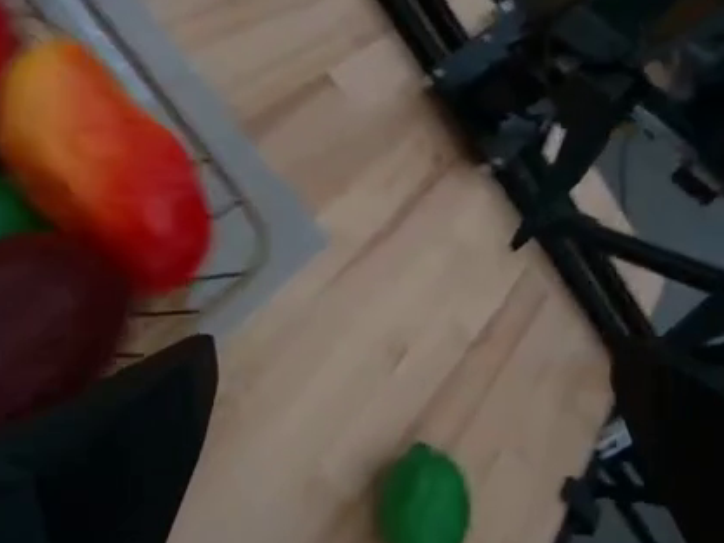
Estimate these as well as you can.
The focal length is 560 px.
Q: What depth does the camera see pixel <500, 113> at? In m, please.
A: 0.569 metres
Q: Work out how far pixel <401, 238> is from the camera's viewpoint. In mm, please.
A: 511 millimetres
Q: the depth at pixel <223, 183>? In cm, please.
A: 41.8 centimetres
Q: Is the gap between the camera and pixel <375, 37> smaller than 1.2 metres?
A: yes
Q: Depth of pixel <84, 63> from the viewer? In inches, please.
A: 9.6 inches
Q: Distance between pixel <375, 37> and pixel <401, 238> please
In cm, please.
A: 20.7 centimetres
